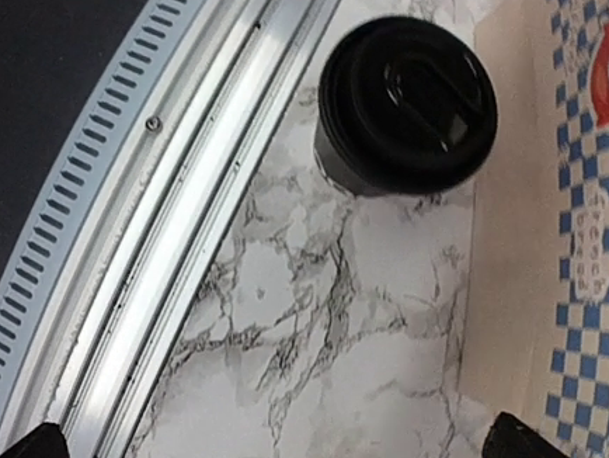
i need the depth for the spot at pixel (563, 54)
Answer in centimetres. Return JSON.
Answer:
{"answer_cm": 23.0}
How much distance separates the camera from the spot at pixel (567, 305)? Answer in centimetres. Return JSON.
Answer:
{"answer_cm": 21.7}
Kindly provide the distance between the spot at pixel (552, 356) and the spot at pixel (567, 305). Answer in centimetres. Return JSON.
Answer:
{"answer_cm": 2.8}
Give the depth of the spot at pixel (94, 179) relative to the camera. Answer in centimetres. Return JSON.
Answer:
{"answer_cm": 29.9}
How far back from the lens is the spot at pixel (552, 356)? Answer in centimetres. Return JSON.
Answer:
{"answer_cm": 22.4}
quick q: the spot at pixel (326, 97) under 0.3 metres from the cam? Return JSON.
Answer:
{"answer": true}
